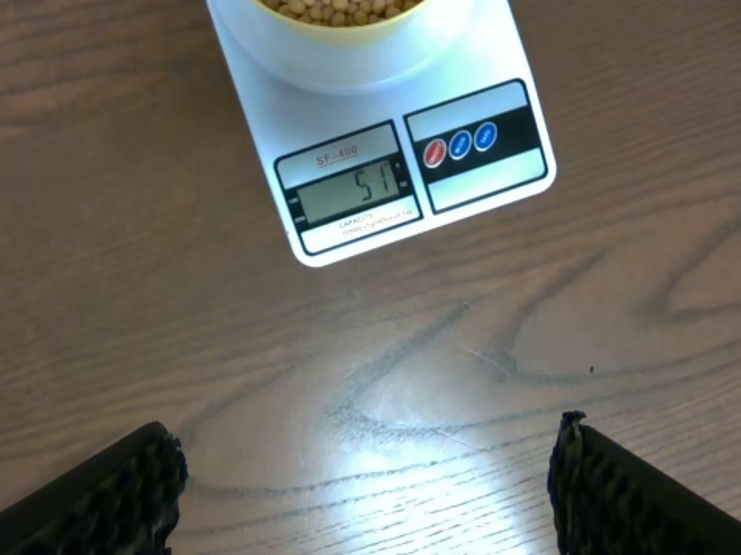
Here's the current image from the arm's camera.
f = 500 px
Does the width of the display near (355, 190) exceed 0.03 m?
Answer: no
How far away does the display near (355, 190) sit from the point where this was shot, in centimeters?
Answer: 26.9
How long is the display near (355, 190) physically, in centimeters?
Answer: 5.1
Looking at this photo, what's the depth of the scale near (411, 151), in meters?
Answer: 0.267
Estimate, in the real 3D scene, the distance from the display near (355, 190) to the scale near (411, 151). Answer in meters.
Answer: 0.036
